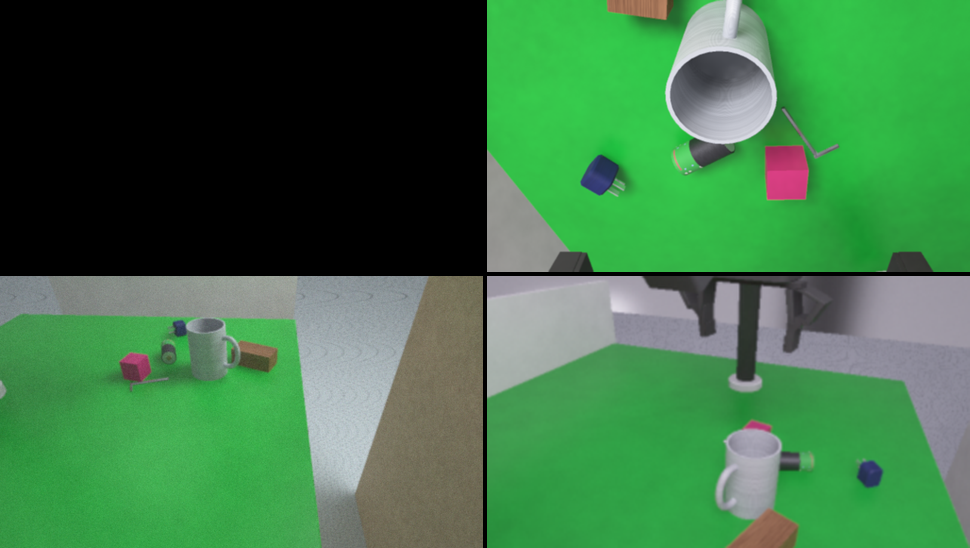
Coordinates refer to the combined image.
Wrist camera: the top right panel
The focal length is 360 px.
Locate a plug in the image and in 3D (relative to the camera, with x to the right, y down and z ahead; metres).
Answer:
(602, 177), at (-0.137, 0.044, 0.393)

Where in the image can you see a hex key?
(806, 138)

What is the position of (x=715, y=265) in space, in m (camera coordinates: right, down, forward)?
(-0.019, 0.191, 0.535)

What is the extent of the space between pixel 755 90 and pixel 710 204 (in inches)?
7.97

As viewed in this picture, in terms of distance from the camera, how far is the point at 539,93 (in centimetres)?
37.3

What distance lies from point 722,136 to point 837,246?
12.31 inches

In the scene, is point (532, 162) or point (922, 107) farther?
point (532, 162)

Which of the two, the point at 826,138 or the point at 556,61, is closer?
the point at 556,61

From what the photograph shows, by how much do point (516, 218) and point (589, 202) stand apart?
33.9cm

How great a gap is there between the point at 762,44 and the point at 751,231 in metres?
0.30

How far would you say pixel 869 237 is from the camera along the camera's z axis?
490mm

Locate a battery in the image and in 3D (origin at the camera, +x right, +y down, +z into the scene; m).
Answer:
(698, 155), at (-0.031, 0.020, 0.374)

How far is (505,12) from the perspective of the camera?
1.067 feet

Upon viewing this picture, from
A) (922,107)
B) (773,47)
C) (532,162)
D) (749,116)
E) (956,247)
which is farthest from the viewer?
(956,247)

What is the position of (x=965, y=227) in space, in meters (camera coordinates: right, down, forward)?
(0.309, 0.120, 0.474)

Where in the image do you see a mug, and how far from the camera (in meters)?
[723, 79], 0.352 meters

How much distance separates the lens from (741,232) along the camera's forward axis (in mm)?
490

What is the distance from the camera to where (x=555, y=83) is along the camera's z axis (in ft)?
1.20

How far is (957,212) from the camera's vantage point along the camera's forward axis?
1.502ft

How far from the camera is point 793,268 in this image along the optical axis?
0.53m

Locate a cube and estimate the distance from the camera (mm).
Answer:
[786,172], 372 mm

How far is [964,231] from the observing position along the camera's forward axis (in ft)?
1.57
